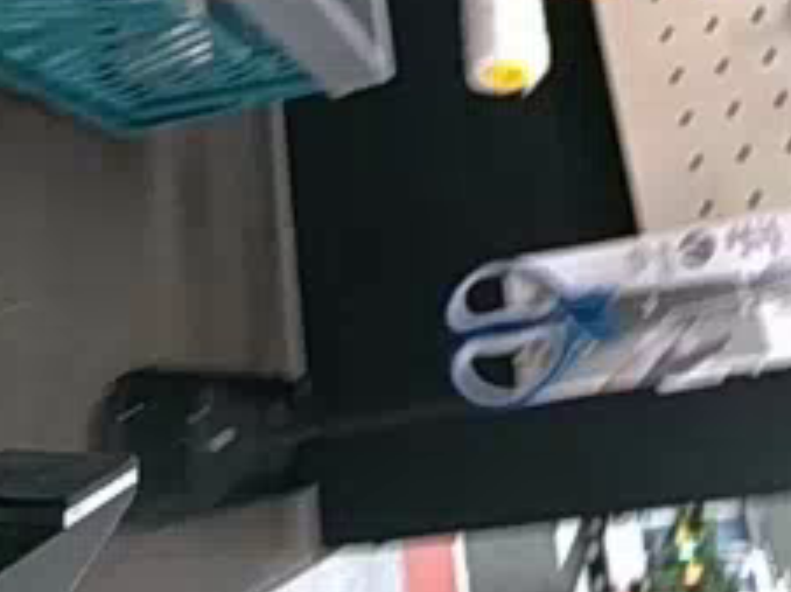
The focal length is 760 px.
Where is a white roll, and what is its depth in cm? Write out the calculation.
Pixel: (509, 43)
Opposite edges: (465, 16), (545, 11)
Size in pixels = √((545 - 465)² + (16 - 11)²) = 80 px
Physical size ≈ 4.4 cm
Depth = focal length × physical size / size in pixels = 760 × 4.4 / 80 = 41.8 cm
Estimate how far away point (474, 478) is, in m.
0.532
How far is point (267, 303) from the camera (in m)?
0.549
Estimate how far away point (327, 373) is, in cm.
57.3
